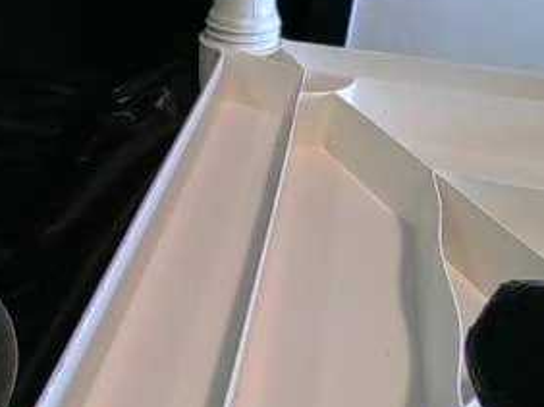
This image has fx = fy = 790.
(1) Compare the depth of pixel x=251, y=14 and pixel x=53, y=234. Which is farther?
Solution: pixel x=251, y=14
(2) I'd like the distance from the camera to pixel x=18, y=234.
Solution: It's roughly 0.395 metres from the lens.
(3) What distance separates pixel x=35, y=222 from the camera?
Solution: Close to 0.409 metres.
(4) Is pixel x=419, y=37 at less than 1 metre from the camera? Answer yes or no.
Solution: yes
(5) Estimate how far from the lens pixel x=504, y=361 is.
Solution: 0.098 metres.
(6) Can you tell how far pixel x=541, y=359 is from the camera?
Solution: The camera is 0.090 metres from pixel x=541, y=359.
